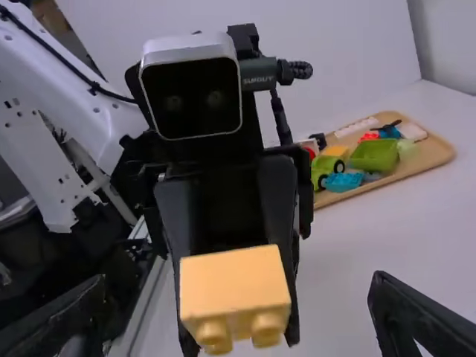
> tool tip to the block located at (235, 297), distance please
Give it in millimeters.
9mm.
